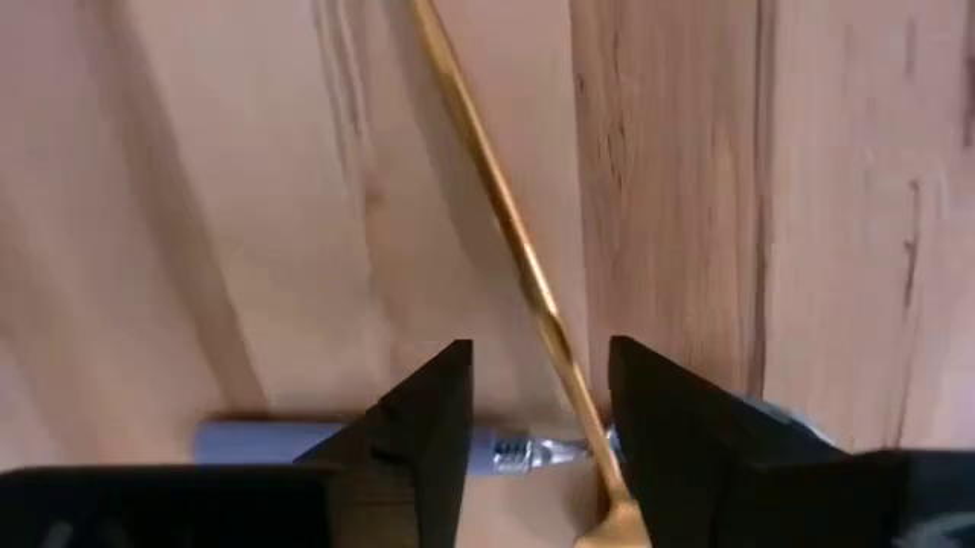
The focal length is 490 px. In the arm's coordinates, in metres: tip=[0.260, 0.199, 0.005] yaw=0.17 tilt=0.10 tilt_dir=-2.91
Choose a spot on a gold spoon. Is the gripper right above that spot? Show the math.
Gold spoon: pixel (511, 242)
Spot straight below the gripper: (544, 332)
Error right in the picture ≈ -0.008 m
Error up in the picture ≈ 0.023 m
Picture right, in the arm's axes = (cos(yaw), sin(yaw)) = (cos(0.17), sin(0.17)) = (0.986, 0.169)
Picture up, in the arm's axes = (-sin(yaw), cos(yaw)) = (-0.169, 0.986)
Move = error right × picture right + error up × picture up = -0.008 × (0.986, 0.169) + 0.023 × (-0.169, 0.986) = (-0.012, 0.021) m
New position = tip + move = (0.260, 0.199) + (-0.012, 0.021) = (0.248, 0.220) m
Distance to move = √((-0.012)² + 0.021²) = 0.024 m
Lined up (within 0.02 m)? 0.024 ≥ 0.02, so no
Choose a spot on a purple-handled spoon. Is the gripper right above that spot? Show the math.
Purple-handled spoon: pixel (274, 446)
Spot straight below the gripper: (544, 332)
Error right in the picture ≈ -0.070 m
Error up in the picture ≈ -0.034 m
Picture right, in the arm's axes = (cos(yaw), sin(yaw)) = (cos(0.17), sin(0.17)) = (0.986, 0.169)
Picture up, in the arm's axes = (-sin(yaw), cos(yaw)) = (-0.169, 0.986)
Move = error right × picture right + error up × picture up = -0.070 × (0.986, 0.169) + (-0.034) × (-0.169, 0.986) = (-0.063, -0.045) m
New position = tip + move = (0.260, 0.199) + (-0.063, -0.045) = (0.197, 0.154) m
Distance to move = √((-0.063)² + (-0.045)²) = 0.077 m
Lined up (within 0.02 m)? 0.077 ≥ 0.02, so no
